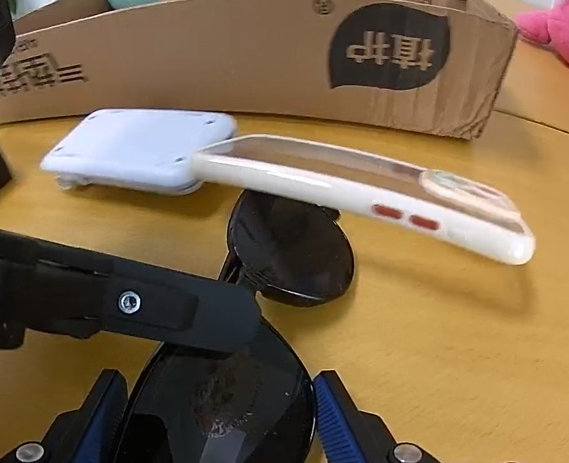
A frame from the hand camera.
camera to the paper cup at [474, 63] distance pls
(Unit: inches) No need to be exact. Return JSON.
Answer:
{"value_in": null}
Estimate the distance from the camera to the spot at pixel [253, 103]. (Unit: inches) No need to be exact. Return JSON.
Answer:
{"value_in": 9}
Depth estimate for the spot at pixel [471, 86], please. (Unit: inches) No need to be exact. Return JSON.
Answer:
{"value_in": 8}
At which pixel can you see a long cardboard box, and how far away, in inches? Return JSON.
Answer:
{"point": [246, 45], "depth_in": 8}
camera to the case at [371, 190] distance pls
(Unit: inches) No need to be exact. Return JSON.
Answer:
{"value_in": 5}
